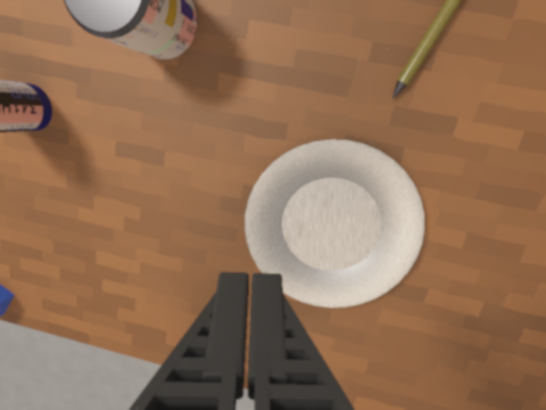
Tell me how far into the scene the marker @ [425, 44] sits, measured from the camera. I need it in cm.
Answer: 31.8
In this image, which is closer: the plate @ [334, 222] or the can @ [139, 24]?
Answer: can
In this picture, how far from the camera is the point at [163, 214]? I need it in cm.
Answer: 40.8
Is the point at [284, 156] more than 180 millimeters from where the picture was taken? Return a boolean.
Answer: true
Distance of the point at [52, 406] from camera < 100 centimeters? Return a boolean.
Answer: false
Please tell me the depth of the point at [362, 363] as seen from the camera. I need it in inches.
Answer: 16.8
